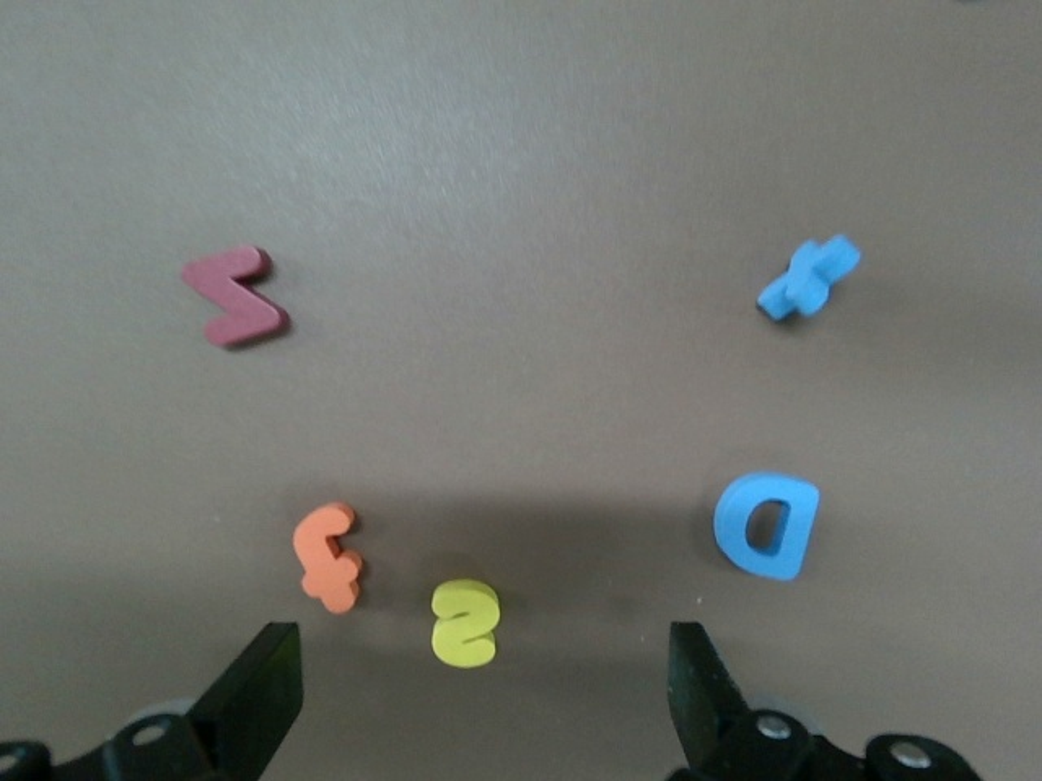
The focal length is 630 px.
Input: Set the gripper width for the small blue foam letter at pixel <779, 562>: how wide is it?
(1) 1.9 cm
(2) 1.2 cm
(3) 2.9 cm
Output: 3
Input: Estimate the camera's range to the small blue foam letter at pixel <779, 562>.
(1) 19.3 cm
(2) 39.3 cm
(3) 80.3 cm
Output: 1
